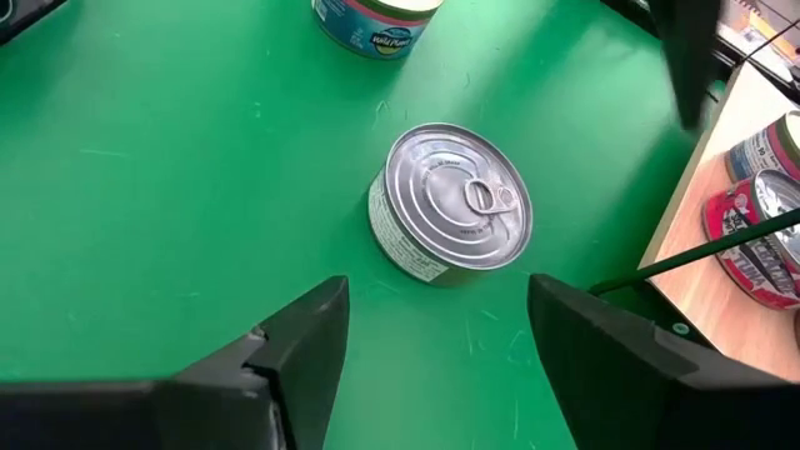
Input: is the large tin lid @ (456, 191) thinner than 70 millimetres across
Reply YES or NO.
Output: NO
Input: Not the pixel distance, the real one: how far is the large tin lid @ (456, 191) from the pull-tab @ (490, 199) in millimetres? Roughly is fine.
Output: 21
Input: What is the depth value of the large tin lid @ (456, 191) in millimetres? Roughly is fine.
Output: 209
